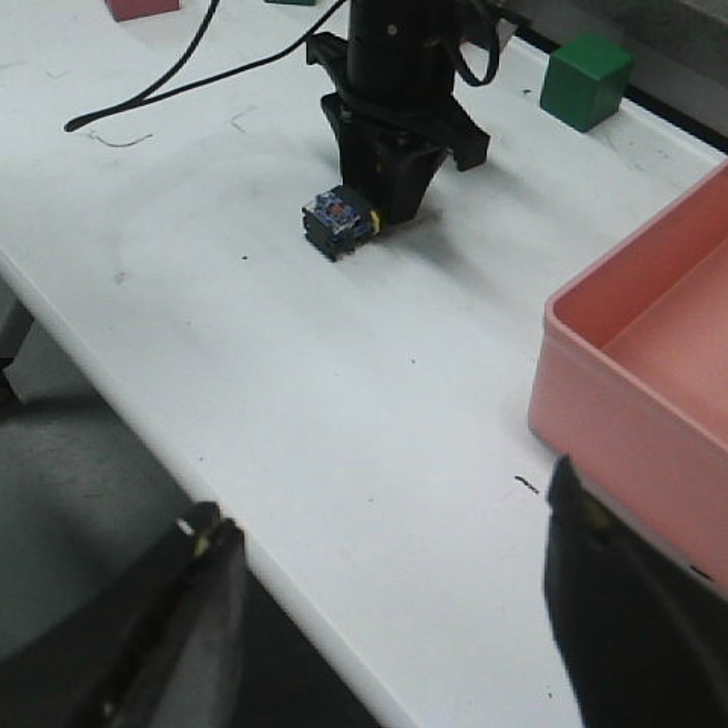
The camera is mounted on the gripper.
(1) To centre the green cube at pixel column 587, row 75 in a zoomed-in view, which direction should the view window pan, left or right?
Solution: Right.
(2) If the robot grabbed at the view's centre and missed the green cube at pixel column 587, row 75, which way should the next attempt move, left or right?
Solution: Right.
